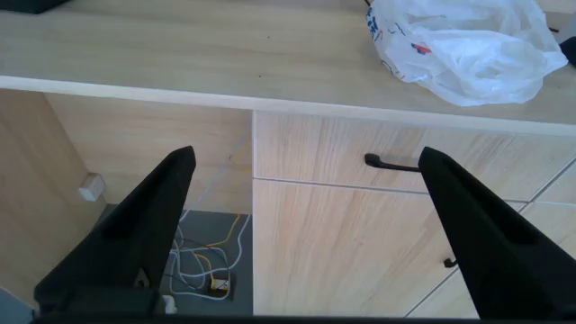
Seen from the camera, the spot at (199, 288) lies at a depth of forty-four inches.
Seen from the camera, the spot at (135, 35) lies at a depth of eighteen inches.
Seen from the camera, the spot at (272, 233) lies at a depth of twenty-three inches.
